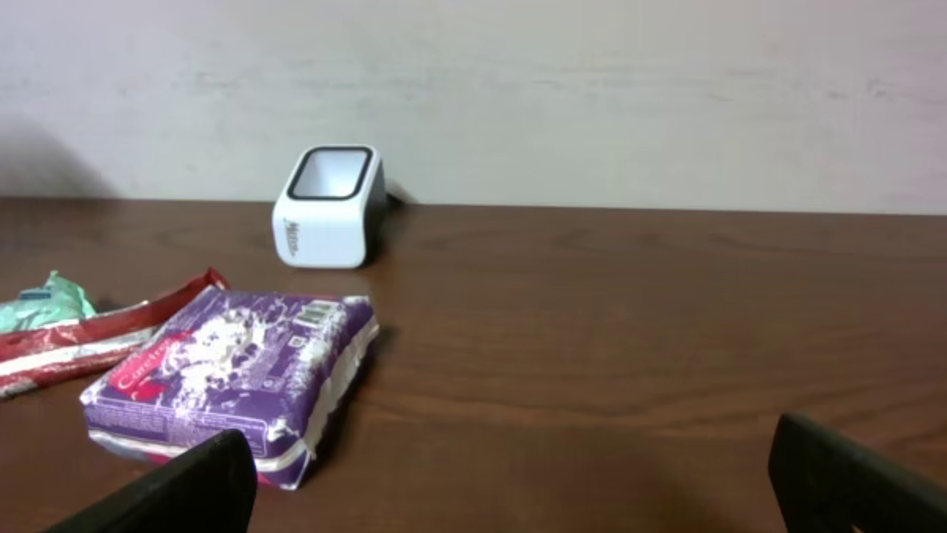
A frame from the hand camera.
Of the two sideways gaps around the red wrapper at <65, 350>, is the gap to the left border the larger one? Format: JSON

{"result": "no"}

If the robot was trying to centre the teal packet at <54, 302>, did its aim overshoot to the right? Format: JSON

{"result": "yes"}

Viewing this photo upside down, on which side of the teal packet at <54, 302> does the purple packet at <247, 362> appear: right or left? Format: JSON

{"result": "left"}

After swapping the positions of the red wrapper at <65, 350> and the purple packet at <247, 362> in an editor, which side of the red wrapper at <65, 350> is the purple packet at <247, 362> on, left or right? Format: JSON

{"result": "left"}

